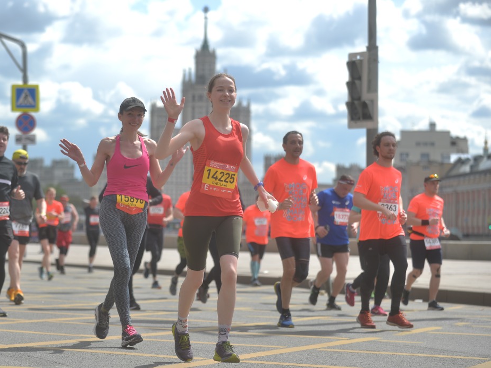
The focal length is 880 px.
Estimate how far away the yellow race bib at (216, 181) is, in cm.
630.1
